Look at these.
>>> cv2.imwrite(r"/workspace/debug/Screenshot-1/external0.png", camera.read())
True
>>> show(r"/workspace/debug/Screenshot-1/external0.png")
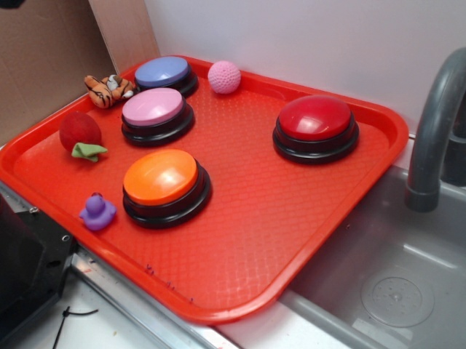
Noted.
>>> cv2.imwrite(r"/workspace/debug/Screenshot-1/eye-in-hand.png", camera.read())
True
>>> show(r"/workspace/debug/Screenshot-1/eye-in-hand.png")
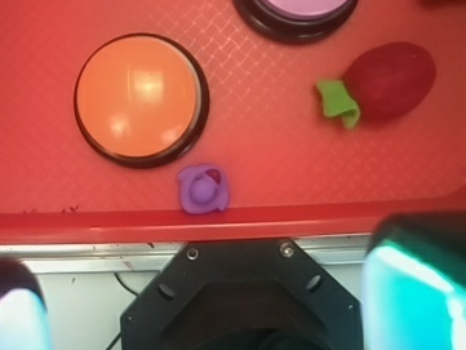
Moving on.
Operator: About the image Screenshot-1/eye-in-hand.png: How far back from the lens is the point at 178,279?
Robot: 26.5 cm
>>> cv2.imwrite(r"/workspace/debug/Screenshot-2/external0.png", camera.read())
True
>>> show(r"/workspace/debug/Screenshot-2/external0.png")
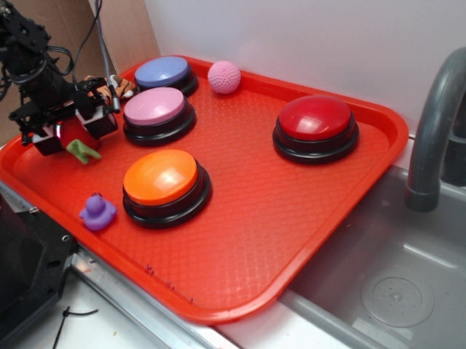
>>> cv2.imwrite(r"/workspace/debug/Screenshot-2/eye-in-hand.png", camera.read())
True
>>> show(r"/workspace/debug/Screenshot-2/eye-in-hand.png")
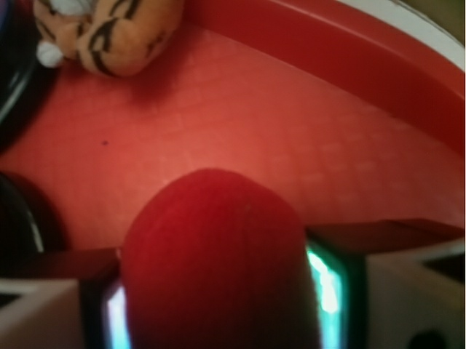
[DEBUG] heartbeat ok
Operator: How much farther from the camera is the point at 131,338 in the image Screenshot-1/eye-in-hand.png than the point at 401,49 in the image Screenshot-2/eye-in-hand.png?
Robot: 20.1 cm
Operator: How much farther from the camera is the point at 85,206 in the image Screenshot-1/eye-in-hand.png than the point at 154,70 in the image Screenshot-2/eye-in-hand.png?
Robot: 19.2 cm
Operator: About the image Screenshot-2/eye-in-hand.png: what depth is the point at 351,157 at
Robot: 7.5 cm
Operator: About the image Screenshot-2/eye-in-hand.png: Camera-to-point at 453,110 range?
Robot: 6.2 cm
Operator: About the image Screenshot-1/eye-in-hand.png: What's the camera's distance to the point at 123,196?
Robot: 28.2 cm
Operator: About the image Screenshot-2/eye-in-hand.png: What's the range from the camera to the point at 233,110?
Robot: 8.2 cm
